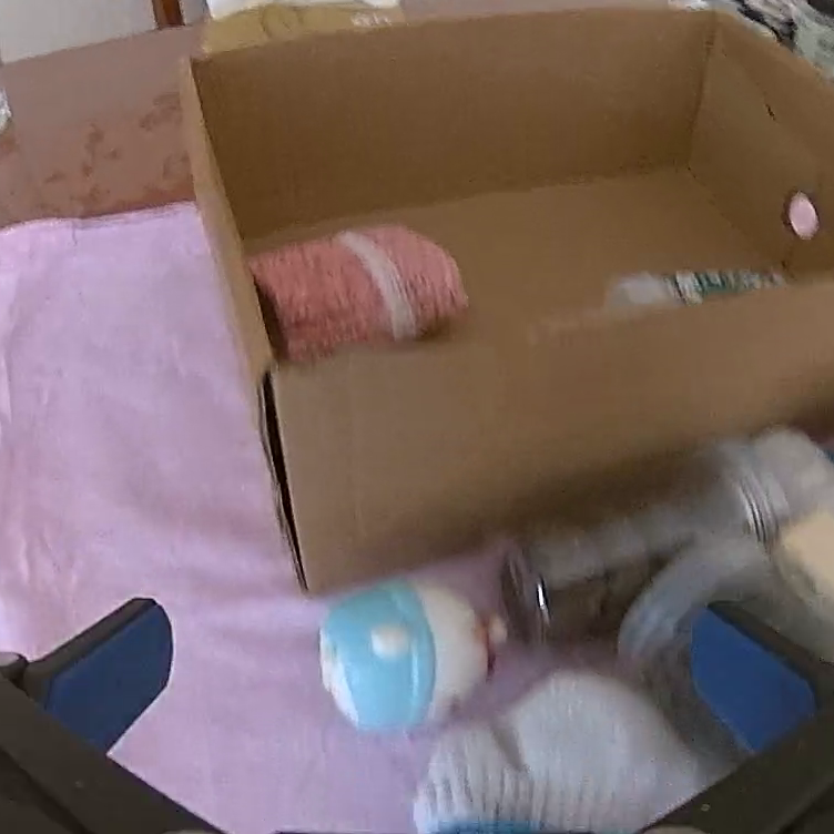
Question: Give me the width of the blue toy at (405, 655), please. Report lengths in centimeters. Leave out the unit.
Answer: 4.8

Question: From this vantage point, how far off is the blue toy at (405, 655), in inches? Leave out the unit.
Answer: 8.4

